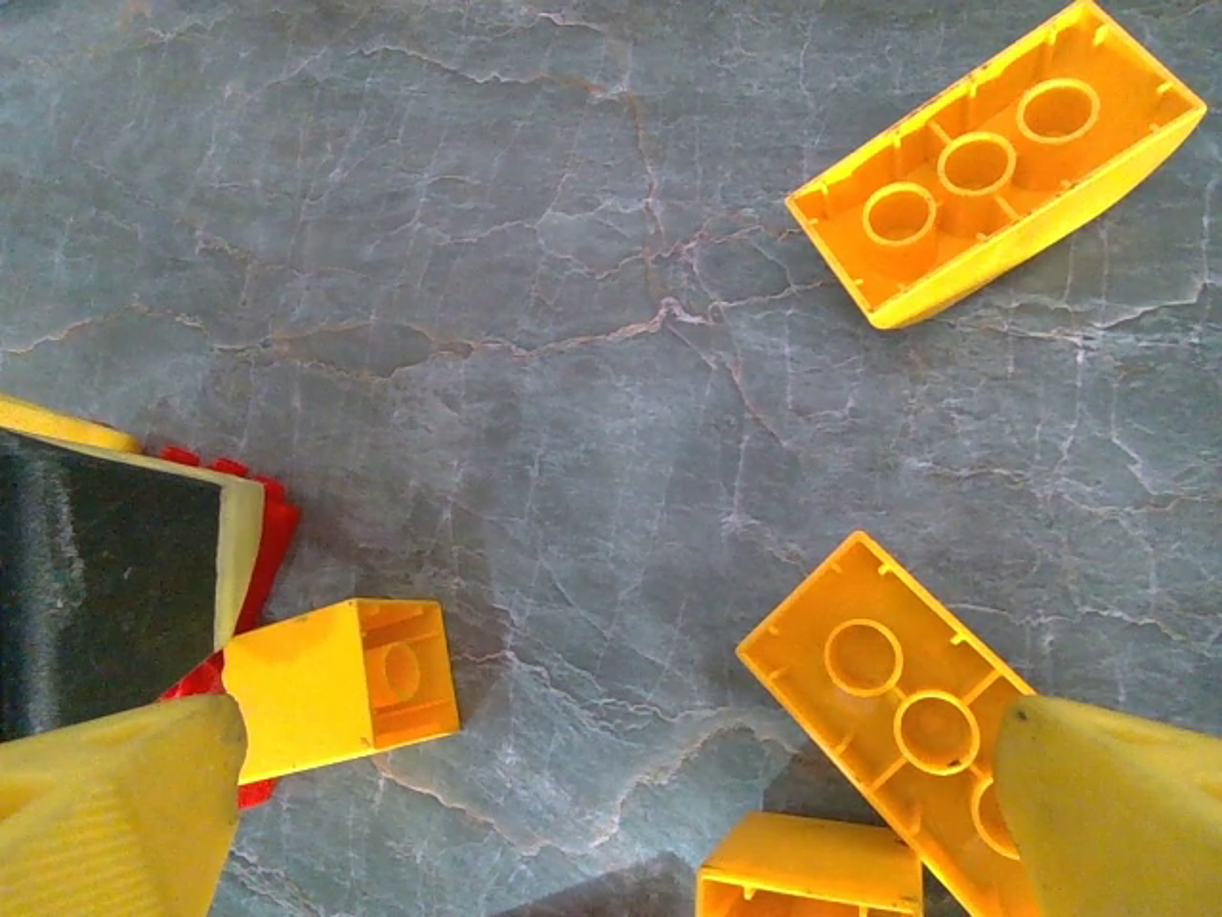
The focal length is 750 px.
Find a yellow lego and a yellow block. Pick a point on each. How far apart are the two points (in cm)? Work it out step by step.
Yellow lego: at (783, 864), depth ≈ 11.4 cm
Yellow block: at (337, 682), depth ≈ 15.5 cm
Gap in the image plane ≈ 8.6 cm
Depth gap = 15.5 - 11.4 = 4.1 cm
Total distance = sqrt(gap in the image plane^2 + depth gap^2) = sqrt(8.6^2 + 4.1^2) = 9.5 cm
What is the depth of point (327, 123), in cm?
23.8
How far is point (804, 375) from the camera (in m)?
0.164
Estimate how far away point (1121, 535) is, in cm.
13.6
